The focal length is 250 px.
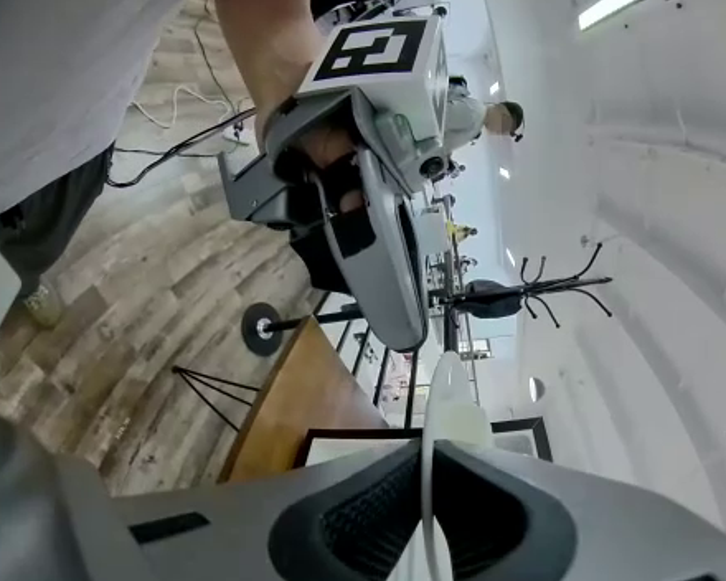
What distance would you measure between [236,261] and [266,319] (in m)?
0.371

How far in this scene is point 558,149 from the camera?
9.680 feet

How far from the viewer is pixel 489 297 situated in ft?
3.059

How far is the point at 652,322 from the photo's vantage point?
1.792 m

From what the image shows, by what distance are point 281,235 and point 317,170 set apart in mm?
1761

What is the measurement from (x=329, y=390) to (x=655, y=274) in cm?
370.4

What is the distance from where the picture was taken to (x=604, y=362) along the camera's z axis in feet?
8.815

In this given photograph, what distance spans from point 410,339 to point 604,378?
15.713ft

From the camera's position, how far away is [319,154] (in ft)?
0.413

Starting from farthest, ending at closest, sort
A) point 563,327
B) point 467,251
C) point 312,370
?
point 467,251 → point 563,327 → point 312,370

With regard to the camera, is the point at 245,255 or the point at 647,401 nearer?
the point at 245,255

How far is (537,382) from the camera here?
13.804 ft

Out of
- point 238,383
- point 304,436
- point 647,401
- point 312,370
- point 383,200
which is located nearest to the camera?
point 383,200

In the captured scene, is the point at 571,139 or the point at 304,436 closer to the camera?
the point at 304,436

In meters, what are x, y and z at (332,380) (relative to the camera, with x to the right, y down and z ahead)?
(-0.092, 0.250, 0.688)

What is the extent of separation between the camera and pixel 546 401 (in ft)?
13.165

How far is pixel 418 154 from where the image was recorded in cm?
14.0

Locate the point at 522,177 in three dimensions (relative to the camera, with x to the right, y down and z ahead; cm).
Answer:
(275.8, -214.7, 373.0)

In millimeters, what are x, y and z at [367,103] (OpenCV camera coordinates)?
(-2, -90, 108)

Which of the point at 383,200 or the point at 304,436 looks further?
the point at 304,436

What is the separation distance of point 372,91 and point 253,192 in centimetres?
8.8

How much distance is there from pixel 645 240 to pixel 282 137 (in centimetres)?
384.1

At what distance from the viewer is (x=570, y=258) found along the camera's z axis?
334.8 cm
